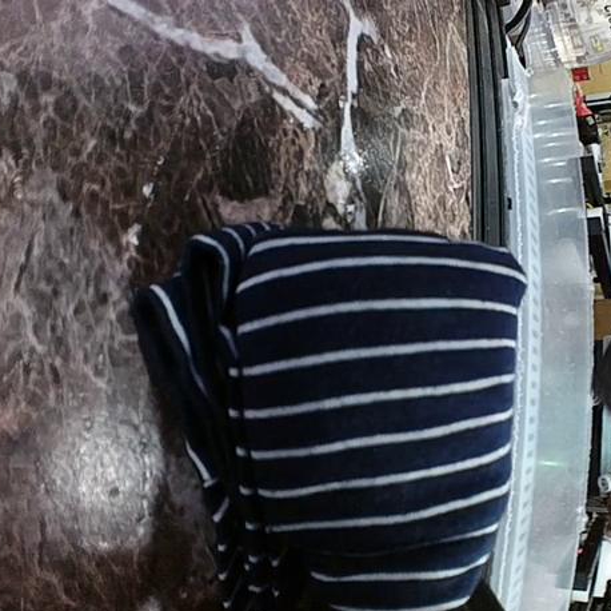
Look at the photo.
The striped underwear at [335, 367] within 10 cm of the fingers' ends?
yep
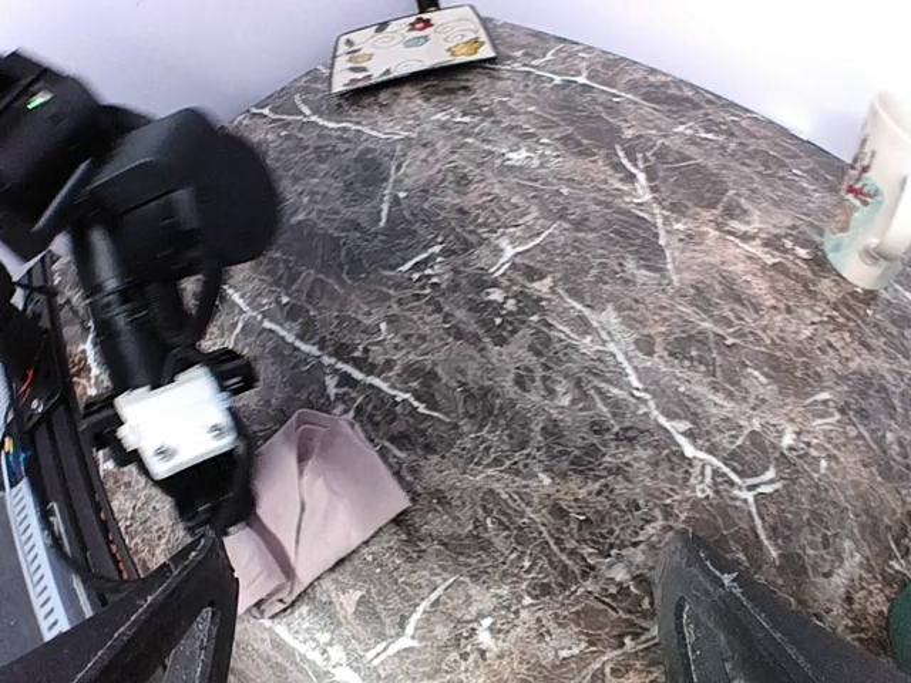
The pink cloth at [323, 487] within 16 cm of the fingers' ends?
nope
